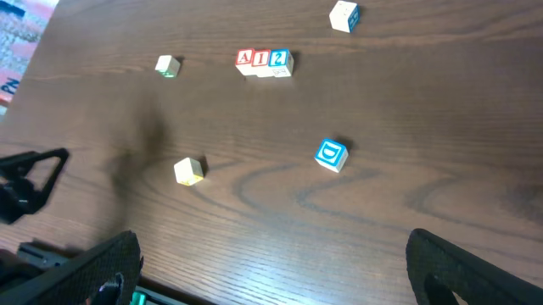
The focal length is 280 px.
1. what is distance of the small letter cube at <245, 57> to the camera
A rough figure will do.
443 mm.
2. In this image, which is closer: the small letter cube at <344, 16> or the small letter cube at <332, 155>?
The small letter cube at <332, 155>.
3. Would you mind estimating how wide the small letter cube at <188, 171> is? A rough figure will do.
39 mm.
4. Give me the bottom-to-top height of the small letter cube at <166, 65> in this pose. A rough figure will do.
30 mm.
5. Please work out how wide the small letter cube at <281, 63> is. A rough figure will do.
37 mm.
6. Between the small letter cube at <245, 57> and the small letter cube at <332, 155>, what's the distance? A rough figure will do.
221 mm.
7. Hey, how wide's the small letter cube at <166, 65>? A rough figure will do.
40 mm.
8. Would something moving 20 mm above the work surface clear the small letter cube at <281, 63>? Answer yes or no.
No.
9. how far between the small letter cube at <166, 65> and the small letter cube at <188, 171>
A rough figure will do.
226 mm.
